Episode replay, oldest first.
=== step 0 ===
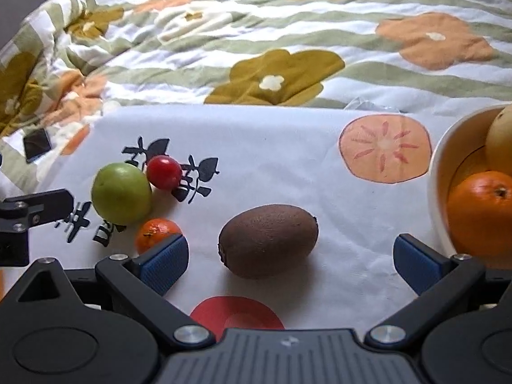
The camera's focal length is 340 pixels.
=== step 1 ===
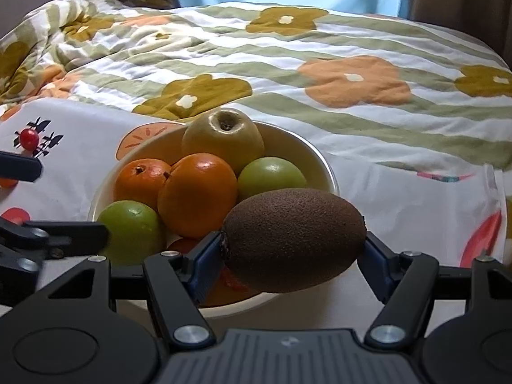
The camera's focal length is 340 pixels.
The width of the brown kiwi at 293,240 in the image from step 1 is 1.6 inches.
